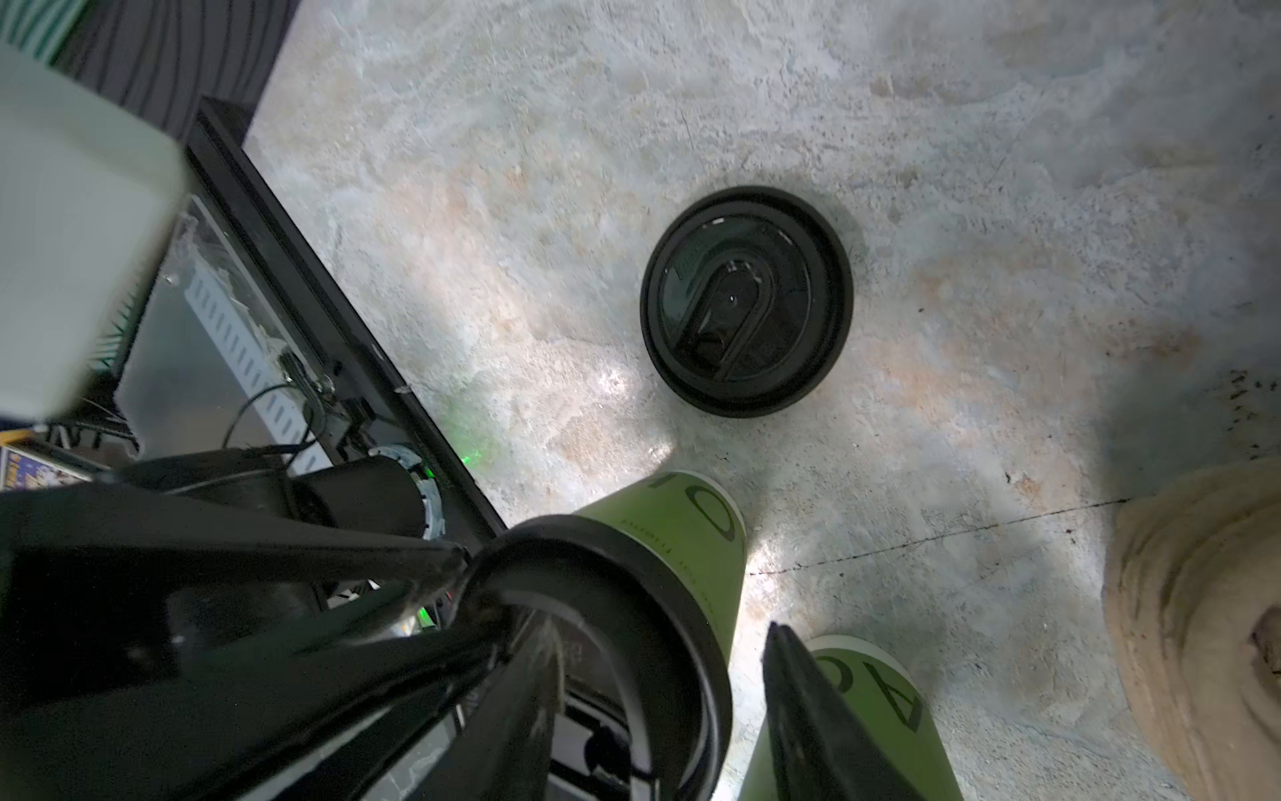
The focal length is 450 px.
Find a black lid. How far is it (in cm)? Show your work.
Pixel: (749, 285)
Endpoints: (641, 302), (852, 302)
Size in the image = 852 - 641 = 211 px
Physical size ≈ 8.2 cm
Depth = focal length × physical size / size in the image = 450 × 8.2 / 211 = 17.5 cm
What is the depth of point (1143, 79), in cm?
14.9
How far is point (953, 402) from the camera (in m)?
0.18
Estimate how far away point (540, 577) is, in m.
0.12
